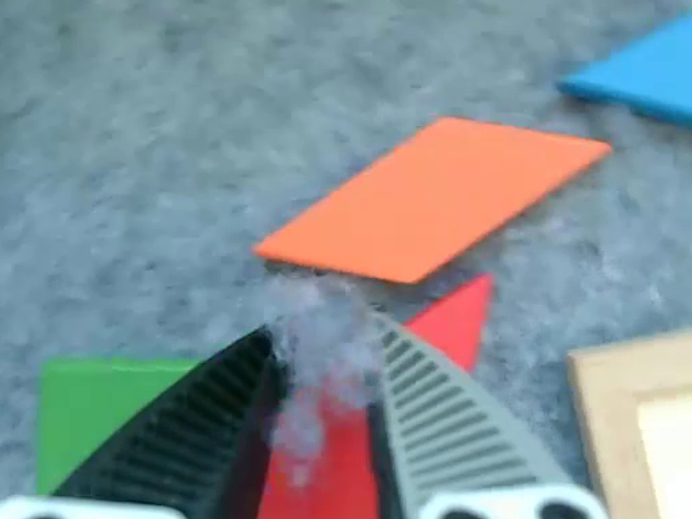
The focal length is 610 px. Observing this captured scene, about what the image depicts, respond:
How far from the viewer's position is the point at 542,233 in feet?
0.427

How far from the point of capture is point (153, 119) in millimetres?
137

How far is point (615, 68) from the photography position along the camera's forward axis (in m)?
0.121

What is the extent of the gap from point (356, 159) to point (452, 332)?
0.042m

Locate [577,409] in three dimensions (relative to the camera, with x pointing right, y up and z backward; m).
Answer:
(0.046, -0.030, -0.126)

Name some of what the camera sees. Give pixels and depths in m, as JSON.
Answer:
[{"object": "orange parallelogram", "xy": [438, 197], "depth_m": 0.122}, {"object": "green square", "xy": [100, 418], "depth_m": 0.128}, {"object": "blue triangle", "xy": [688, 72], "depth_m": 0.119}]

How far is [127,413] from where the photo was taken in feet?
0.420

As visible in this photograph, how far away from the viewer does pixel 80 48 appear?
5.46 inches

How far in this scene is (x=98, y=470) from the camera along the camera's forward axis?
0.084 meters

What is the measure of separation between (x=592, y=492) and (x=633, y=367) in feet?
0.093

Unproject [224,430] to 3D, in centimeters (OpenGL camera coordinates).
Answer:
(-1.9, -2.7, -9.8)

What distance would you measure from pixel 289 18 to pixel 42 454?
0.354 feet

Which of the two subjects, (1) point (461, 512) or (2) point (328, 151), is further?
(2) point (328, 151)

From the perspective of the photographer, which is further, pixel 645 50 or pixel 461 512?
pixel 645 50

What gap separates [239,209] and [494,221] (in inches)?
2.17

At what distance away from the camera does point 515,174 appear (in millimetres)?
122

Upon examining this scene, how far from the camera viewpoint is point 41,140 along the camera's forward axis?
0.139 m
